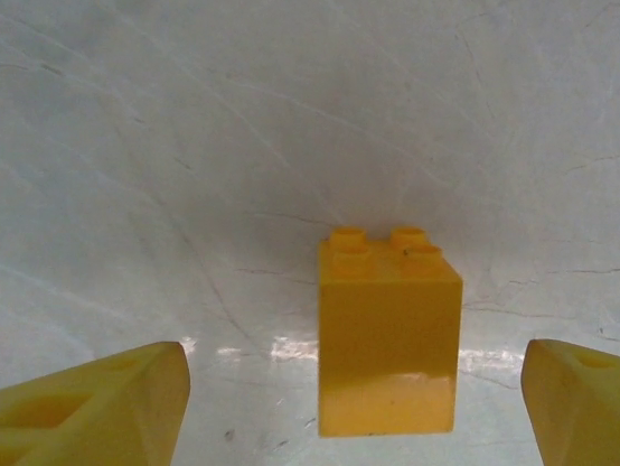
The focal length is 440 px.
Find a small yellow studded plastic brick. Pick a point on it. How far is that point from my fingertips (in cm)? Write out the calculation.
Where the fingertips would meet: pixel (354, 365), depth ≈ 9.3 cm
Small yellow studded plastic brick: pixel (390, 332), depth ≈ 9.5 cm
Ahead = object depth - fingertip depth = 9.5 - 9.3 = 0.2 cm
Right of the fingertips ≈ 0.8 cm
Down from the fingertips ≈ -0.6 cm
Total distance = √(ahead² + right² + down²) = √(0.2² + 0.8² + (-0.6)²) = 1.0 cm
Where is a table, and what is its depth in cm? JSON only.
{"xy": [357, 63], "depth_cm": 11.5}
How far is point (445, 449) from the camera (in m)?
0.139
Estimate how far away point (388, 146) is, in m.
0.120
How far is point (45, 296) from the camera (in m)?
0.120
